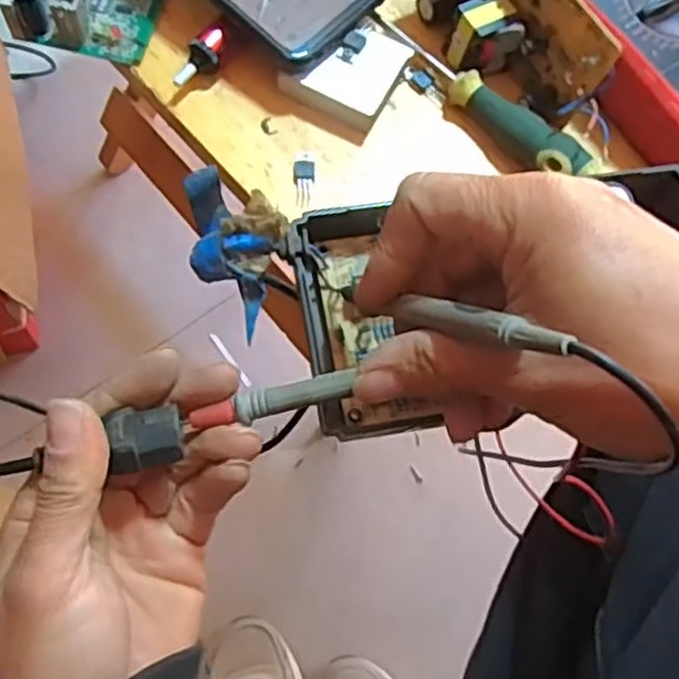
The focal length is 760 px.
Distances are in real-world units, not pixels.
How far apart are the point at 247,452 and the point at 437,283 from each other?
0.095 m

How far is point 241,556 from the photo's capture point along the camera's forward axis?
0.879 metres

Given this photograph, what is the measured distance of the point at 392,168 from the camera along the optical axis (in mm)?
381

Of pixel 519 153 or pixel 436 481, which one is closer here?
pixel 519 153

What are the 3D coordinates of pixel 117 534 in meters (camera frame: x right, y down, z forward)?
(-0.090, 0.078, 0.307)

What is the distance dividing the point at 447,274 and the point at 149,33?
0.222 meters

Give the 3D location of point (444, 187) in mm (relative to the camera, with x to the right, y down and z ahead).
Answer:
(34, -50, 252)

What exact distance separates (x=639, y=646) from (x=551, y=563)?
120 millimetres

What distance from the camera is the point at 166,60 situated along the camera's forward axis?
38.7cm

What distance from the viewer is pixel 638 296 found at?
0.223 m

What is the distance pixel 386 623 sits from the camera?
86.6 centimetres

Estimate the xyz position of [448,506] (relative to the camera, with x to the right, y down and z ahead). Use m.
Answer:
(0.117, 0.182, 0.868)

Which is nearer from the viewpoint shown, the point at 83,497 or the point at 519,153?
the point at 83,497

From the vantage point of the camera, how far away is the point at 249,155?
374 millimetres

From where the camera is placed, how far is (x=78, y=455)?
10.47 inches

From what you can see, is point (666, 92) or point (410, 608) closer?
point (666, 92)

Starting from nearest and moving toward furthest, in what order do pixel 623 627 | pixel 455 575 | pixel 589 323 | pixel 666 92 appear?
1. pixel 589 323
2. pixel 666 92
3. pixel 623 627
4. pixel 455 575

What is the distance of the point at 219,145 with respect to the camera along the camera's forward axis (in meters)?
0.375

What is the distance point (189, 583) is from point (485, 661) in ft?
1.293

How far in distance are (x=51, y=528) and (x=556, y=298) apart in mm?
183

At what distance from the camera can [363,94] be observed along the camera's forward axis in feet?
1.231

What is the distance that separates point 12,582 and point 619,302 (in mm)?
217

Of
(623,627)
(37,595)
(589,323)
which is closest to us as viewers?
(589,323)
